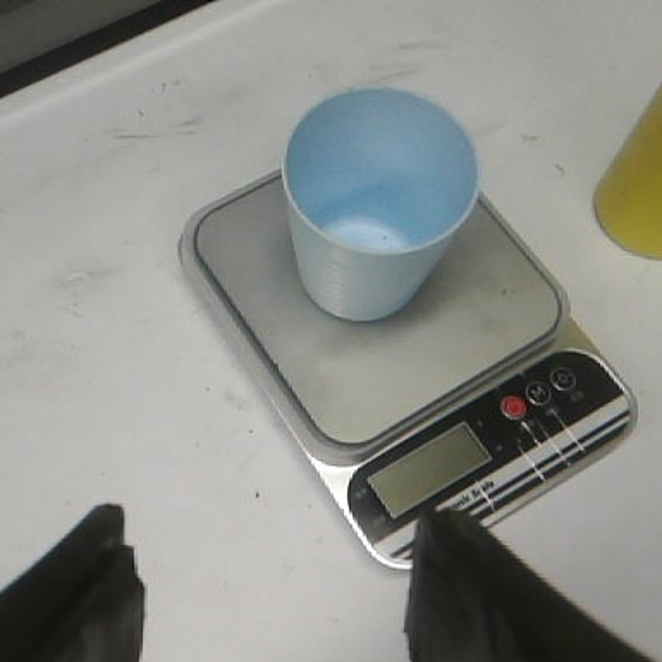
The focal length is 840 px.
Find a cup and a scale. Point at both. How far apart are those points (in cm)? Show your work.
Cup: at (380, 167), depth ≈ 36.1 cm
Scale: at (461, 403), depth ≈ 39.0 cm
Offset across the image ≈ 11.0 cm
Depth offset = 39.0 - 36.1 = 2.9 cm
Distance = √(offset across the image² + depth offset²) = √(11.0² + 2.9²) = 11.4 cm
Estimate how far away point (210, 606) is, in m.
0.372
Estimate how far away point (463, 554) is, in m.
0.104
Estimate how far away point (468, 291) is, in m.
0.395
